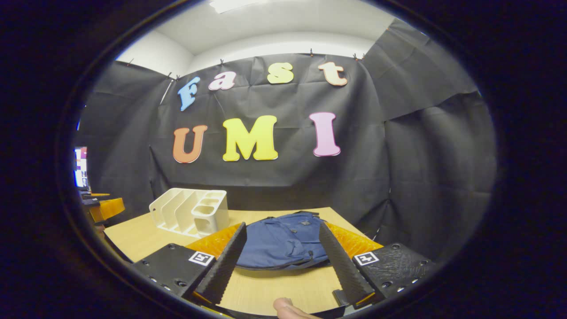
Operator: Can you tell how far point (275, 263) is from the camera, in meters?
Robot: 0.276 meters, roughly.
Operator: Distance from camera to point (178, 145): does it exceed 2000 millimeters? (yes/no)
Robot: no
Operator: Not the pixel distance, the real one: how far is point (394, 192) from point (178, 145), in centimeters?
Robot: Straight line: 153.6 centimeters.
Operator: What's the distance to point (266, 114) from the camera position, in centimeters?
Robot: I'd say 86.0 centimeters.
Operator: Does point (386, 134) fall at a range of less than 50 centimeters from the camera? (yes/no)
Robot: no
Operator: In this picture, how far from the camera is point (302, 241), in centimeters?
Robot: Its depth is about 36.1 centimeters.
